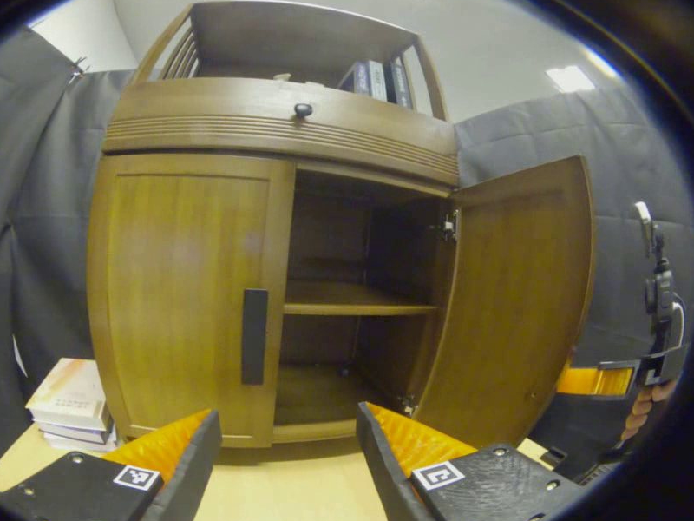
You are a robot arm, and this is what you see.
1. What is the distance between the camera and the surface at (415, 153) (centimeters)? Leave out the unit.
42
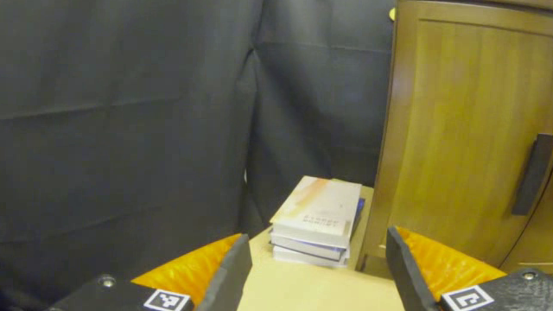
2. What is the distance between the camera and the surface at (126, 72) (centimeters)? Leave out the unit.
63
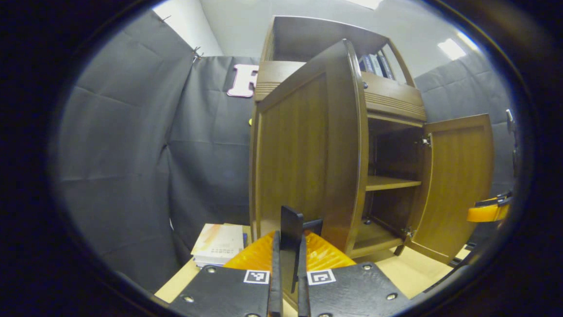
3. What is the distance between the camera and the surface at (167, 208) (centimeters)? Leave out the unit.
69
